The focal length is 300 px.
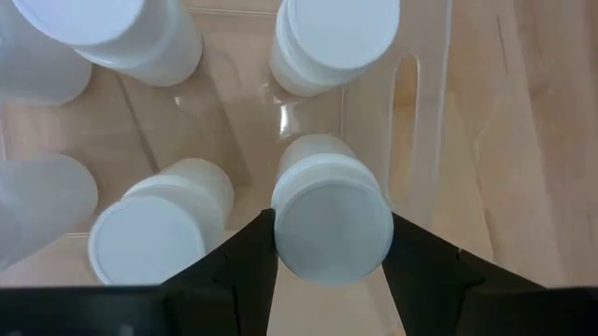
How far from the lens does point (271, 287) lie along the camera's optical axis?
9.1cm

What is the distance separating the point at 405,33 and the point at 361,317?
16.2 cm

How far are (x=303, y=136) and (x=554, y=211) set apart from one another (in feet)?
0.54

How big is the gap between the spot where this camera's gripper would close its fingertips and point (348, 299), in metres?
0.09

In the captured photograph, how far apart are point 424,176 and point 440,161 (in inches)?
0.48

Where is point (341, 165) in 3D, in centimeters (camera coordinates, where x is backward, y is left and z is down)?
(-9.4, -1.2, -0.2)

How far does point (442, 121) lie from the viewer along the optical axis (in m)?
0.17

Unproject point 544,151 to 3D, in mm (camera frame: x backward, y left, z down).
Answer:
(-177, -143, -12)

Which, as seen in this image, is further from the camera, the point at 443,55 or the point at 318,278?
the point at 443,55

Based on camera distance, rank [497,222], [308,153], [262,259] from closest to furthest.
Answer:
1. [262,259]
2. [308,153]
3. [497,222]

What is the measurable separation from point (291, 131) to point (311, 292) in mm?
93

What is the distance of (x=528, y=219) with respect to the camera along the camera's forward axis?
0.605 ft

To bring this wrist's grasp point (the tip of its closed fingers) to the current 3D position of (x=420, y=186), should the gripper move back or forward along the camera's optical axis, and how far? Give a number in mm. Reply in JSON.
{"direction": "forward", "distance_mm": 60}

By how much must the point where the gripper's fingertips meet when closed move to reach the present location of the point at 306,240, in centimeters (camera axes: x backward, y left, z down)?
(2.1, 0.9, 0.1)

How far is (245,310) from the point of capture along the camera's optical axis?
66 millimetres

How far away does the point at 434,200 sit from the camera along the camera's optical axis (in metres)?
0.17

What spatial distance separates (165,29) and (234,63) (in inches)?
2.15

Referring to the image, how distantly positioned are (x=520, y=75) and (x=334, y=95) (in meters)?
0.11

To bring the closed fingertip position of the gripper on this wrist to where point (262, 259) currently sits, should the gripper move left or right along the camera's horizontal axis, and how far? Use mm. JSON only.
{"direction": "left", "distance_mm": 20}

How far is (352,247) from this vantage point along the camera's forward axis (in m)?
0.09

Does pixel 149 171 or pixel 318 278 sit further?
pixel 149 171

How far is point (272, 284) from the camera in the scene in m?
0.09

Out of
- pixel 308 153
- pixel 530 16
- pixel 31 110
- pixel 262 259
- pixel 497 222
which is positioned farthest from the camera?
pixel 497 222

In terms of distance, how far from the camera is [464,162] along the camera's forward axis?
0.561 feet

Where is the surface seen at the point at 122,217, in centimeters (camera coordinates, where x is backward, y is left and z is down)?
(-9.0, 5.3, 1.4)

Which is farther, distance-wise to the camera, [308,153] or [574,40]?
[574,40]

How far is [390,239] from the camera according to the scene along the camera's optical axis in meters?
0.09
